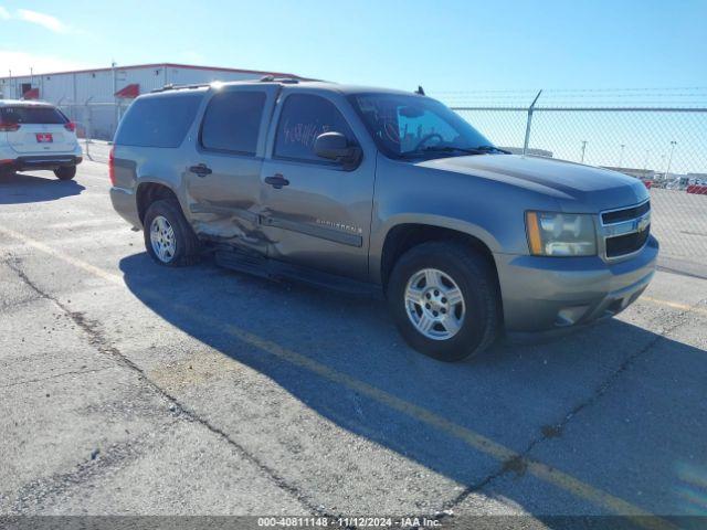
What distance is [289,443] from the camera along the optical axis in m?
3.06

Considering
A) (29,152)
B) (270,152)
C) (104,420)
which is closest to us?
(104,420)

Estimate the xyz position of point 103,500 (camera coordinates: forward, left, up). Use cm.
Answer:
(259, 114, -108)

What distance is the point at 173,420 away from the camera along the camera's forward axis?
325cm

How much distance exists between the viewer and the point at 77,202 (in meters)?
10.7

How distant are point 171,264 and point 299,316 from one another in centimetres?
215

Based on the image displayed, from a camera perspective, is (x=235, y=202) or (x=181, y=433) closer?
(x=181, y=433)

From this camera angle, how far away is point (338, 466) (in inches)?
113

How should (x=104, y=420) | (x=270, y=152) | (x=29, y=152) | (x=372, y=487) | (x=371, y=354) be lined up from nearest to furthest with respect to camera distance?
(x=372, y=487), (x=104, y=420), (x=371, y=354), (x=270, y=152), (x=29, y=152)

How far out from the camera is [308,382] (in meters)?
3.75

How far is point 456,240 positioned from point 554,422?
1.38 metres

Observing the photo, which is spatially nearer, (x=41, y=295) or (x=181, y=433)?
(x=181, y=433)

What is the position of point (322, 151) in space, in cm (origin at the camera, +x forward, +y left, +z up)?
(423, 24, 85)

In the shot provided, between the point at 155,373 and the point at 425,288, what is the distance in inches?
77.3

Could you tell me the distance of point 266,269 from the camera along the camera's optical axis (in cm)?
528

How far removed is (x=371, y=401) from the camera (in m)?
3.54

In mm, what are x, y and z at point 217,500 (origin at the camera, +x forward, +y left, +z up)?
(2602, 627, -1083)

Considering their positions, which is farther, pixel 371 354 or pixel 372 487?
pixel 371 354

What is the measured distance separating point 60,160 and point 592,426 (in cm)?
1322

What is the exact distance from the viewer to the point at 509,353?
4.29 metres

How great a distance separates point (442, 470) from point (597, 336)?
7.96 feet

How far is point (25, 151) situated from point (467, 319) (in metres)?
12.3

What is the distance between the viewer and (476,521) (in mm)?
2523
